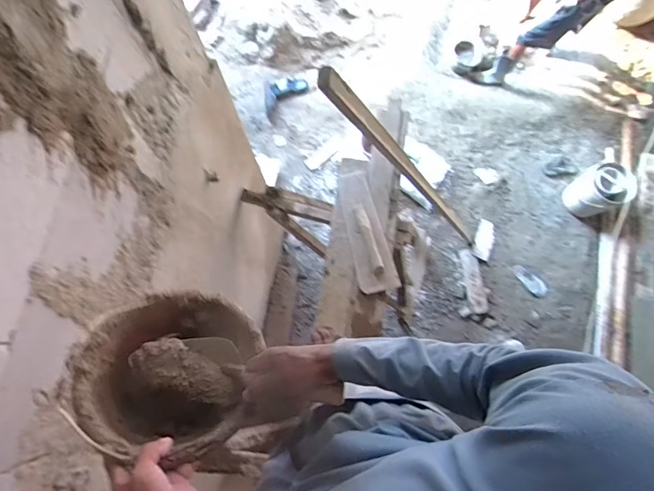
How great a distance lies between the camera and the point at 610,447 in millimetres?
186

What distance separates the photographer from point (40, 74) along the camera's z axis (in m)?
0.56

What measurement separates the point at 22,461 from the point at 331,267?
108.1cm

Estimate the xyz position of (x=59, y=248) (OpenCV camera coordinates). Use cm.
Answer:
(-45.1, 0.5, 69.2)

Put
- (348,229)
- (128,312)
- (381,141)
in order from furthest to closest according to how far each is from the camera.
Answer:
(348,229), (381,141), (128,312)

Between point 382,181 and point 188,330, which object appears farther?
point 382,181

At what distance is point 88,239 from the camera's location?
2.519 ft

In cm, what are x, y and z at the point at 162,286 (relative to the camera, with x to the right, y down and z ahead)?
(-43.8, 10.8, 108.9)

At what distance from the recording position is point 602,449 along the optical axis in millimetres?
186

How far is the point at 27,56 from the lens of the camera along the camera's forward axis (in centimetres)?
53.0

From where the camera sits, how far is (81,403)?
1.734 ft

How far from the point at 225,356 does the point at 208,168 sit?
2.635 ft

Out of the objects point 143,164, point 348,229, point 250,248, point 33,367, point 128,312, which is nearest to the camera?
point 128,312

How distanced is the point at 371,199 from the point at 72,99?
3.802 ft

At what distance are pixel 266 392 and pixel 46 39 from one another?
22.04 inches

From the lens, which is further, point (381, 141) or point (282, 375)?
point (381, 141)

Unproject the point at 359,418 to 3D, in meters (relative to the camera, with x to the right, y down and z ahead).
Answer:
(0.041, 0.221, 0.522)

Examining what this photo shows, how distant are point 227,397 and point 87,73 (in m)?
0.55

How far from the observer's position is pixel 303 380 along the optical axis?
0.53m

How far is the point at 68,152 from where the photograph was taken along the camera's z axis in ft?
2.17

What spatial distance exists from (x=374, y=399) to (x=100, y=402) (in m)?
0.39

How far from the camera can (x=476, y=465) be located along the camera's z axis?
23.7cm

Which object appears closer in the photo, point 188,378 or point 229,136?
point 188,378
